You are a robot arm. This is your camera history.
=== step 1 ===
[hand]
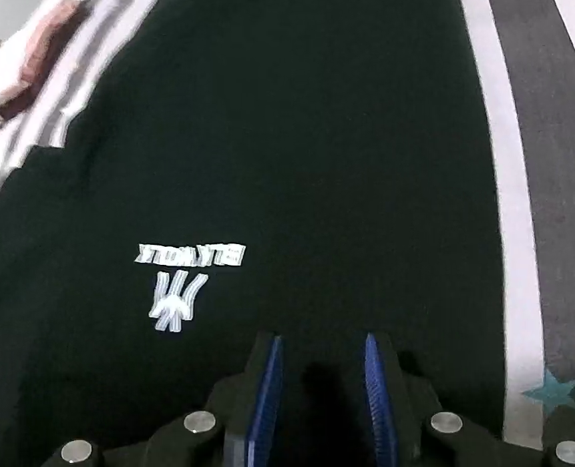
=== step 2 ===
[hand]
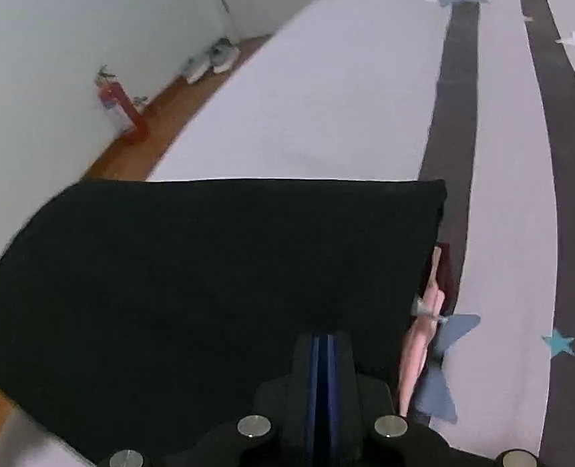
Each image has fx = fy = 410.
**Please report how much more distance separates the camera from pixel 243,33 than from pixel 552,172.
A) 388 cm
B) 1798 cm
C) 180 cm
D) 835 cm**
C

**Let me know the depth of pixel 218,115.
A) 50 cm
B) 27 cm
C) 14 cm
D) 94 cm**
A

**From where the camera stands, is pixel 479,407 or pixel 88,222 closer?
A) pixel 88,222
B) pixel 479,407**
B

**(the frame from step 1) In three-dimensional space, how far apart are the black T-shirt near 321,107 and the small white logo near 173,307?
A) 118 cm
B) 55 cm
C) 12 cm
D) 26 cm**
C

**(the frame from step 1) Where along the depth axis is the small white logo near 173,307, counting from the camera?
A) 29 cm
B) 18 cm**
B

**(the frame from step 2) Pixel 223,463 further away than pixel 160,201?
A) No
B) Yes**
A

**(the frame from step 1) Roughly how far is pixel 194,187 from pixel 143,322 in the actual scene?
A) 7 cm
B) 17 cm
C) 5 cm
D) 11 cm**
A

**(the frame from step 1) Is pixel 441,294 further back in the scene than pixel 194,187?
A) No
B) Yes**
A

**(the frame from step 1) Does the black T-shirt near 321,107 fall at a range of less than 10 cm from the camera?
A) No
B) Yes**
A

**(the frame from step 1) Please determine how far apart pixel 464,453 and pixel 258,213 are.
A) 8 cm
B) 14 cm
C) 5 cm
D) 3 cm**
B

